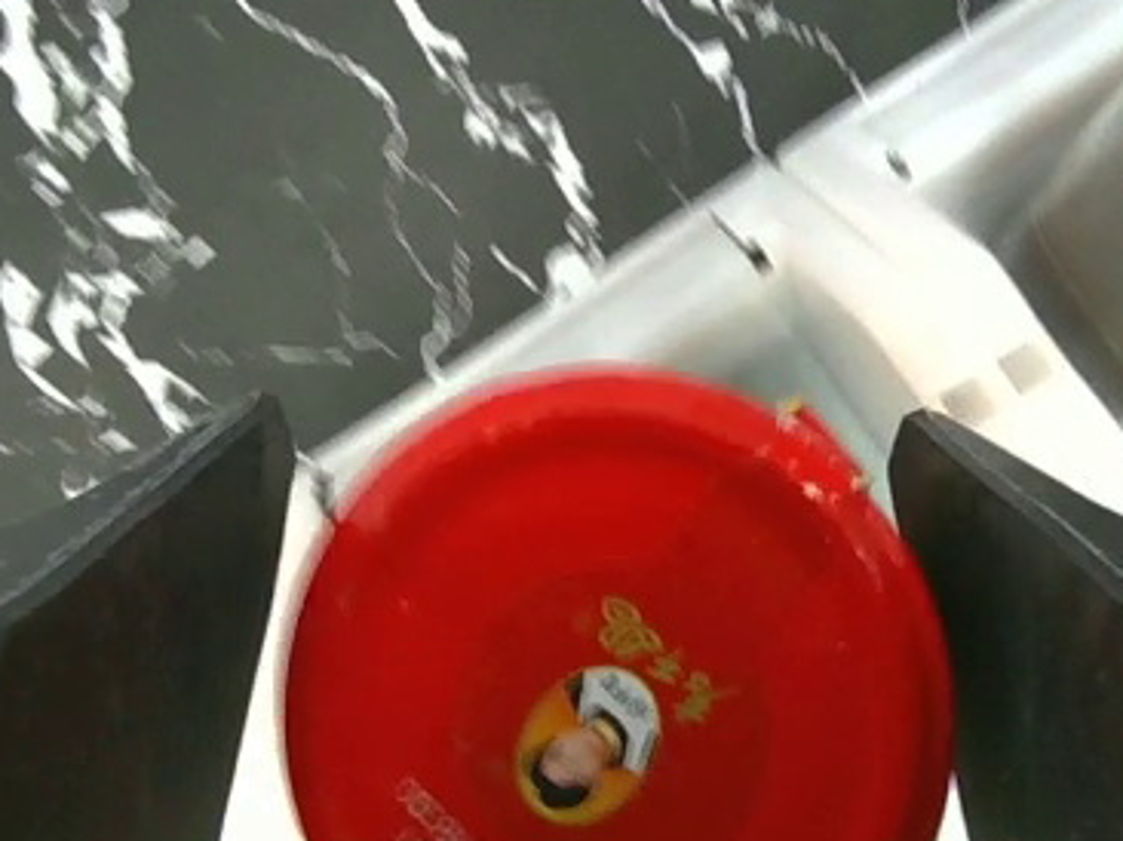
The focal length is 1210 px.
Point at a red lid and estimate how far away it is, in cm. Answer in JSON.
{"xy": [624, 716], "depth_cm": 11.3}
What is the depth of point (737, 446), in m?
0.115
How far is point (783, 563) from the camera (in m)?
0.113
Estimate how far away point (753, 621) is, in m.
0.113
